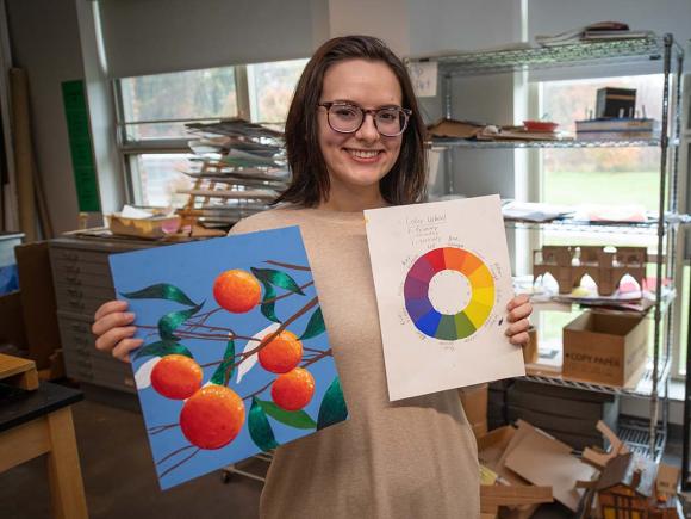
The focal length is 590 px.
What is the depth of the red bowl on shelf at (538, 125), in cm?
227.0
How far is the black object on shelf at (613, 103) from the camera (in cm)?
222.1
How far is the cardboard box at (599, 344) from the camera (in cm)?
225.2
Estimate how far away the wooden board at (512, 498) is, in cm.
197.2
